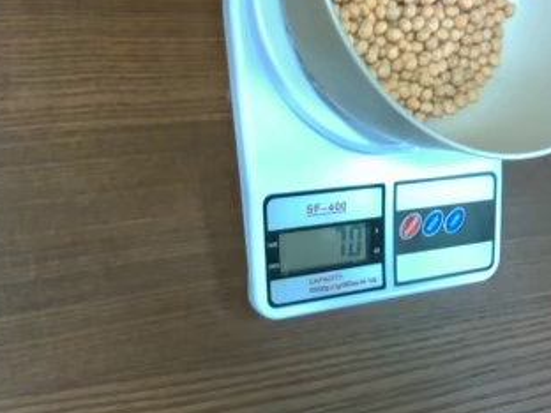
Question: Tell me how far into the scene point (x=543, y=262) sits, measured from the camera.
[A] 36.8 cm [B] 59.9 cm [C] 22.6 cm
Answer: A

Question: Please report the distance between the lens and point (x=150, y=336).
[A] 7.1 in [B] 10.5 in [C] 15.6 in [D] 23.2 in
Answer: B

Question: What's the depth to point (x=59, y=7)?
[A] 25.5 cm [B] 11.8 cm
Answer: A

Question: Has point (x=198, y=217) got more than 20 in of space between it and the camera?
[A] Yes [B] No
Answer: B

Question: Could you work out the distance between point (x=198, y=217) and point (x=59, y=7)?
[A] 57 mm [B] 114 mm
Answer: B

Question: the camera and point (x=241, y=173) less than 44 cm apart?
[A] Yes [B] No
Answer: A

